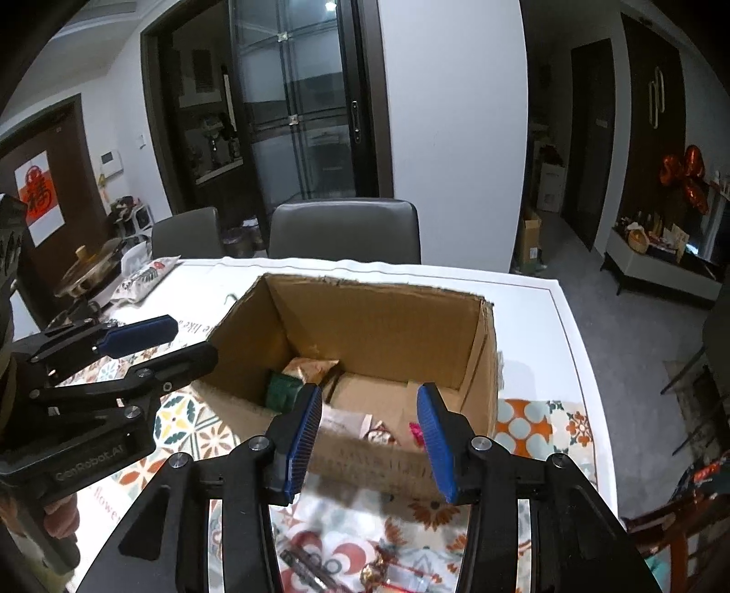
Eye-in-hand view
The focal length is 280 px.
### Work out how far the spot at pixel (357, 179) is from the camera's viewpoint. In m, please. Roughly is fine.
1.29 m.

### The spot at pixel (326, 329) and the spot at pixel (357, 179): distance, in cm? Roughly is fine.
119 cm.

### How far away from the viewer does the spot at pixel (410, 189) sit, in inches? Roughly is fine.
47 in.

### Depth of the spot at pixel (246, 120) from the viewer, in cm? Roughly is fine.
117 cm.

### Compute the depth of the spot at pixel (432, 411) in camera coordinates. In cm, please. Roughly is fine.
10 cm.

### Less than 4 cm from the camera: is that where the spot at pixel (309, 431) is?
No.

